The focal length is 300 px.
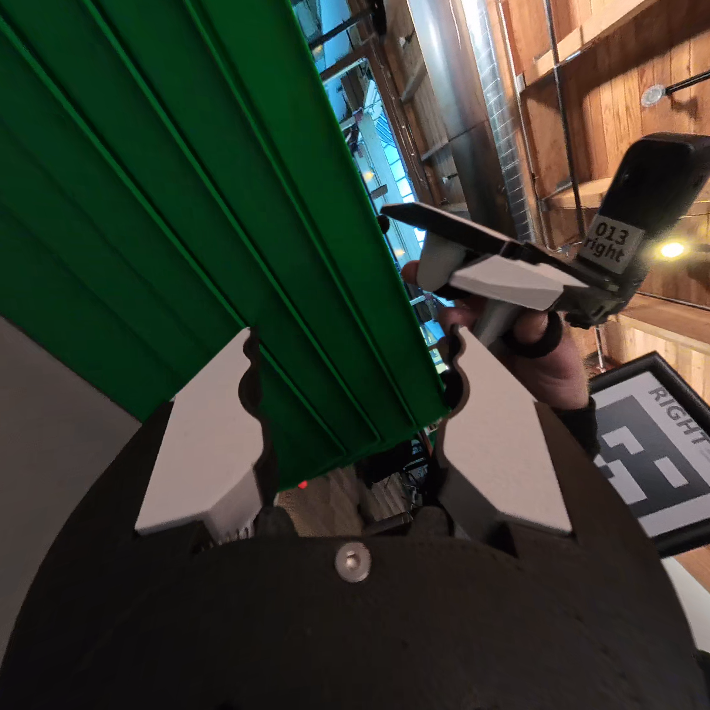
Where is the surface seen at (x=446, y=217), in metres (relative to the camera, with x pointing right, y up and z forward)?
(0.065, 0.098, 0.213)

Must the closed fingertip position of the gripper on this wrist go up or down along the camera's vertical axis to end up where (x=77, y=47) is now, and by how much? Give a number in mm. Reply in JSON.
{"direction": "up", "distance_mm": 90}

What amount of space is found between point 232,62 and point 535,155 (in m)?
4.493

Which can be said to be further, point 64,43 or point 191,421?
point 64,43

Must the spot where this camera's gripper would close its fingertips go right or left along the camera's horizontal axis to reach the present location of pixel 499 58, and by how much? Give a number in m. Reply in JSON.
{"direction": "right", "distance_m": 1.336}

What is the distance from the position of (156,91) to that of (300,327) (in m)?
0.103

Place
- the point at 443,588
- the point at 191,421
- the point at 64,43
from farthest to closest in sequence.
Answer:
the point at 64,43
the point at 191,421
the point at 443,588

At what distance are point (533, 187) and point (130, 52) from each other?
4.126 metres

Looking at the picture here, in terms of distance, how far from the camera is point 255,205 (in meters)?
0.126

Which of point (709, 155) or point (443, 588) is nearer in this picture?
point (443, 588)

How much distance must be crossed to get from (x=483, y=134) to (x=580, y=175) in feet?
3.913

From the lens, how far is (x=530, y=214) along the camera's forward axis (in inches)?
130.69

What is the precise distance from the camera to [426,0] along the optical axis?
9.761 feet

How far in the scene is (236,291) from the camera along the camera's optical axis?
14.3 cm

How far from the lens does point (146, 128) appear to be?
0.370ft

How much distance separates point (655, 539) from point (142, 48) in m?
0.685

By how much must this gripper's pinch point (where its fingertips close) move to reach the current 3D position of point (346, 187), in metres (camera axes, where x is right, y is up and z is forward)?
(-0.004, 0.054, -0.028)

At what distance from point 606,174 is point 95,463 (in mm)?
4371

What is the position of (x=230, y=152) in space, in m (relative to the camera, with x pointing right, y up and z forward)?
(-0.049, 0.080, 0.117)

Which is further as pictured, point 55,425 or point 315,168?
point 55,425

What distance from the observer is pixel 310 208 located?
4.98 inches

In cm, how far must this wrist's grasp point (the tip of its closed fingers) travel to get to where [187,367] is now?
9.6

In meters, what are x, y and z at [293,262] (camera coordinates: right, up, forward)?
(-0.028, 0.043, 0.137)

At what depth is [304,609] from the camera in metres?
0.044

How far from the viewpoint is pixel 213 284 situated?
0.140 metres

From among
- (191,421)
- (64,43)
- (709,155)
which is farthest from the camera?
(709,155)

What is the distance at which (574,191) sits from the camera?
2.743 m
